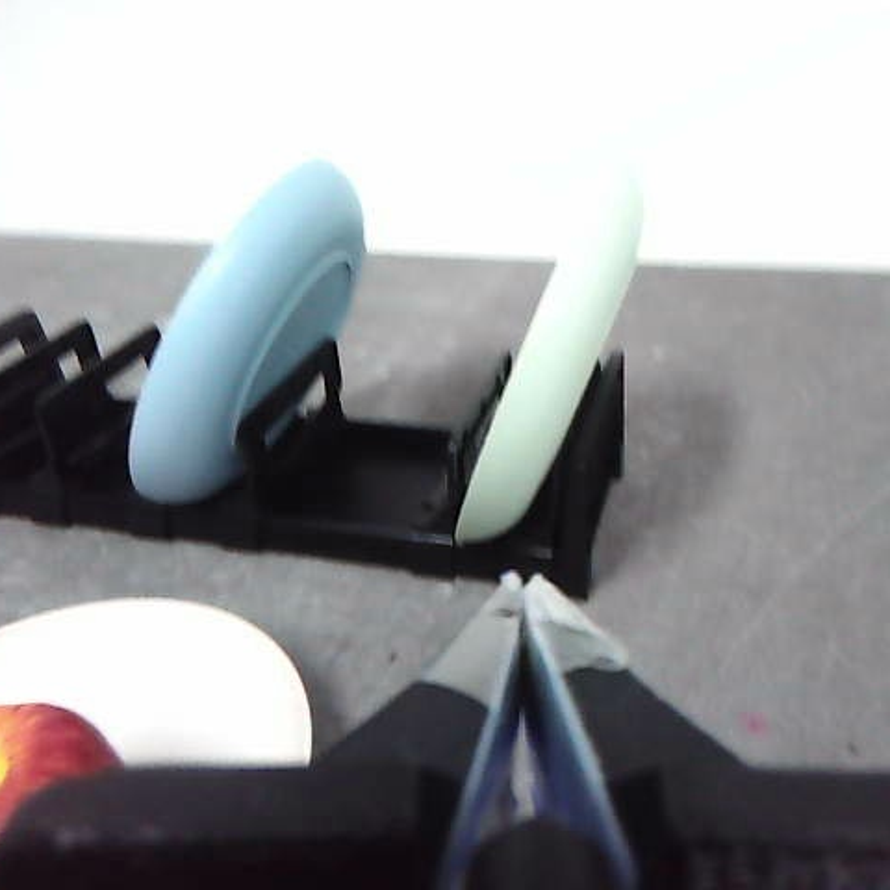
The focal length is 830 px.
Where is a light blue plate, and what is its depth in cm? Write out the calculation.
Location: (269, 295)
Edge pixels: (136, 488), (349, 185)
Span in pixels = sqrt((349 - 136)^2 + (488 - 185)^2) = 370 px
Real span ≈ 18.2 cm
Depth = focal length * real span / span in pixels = 830 * 18.2 / 370 = 40.8 cm
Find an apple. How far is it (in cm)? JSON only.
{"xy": [0, 751], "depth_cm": 26.0}
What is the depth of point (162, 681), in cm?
36.2
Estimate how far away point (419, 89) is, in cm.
77.8
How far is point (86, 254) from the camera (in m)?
0.881
